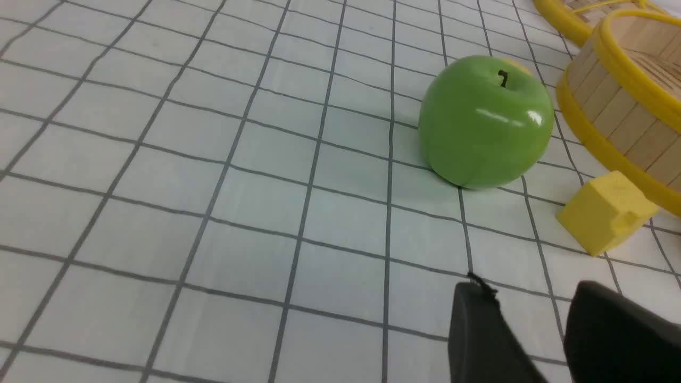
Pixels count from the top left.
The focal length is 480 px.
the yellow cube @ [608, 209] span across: 1.9 inches
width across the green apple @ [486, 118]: 3.1 inches
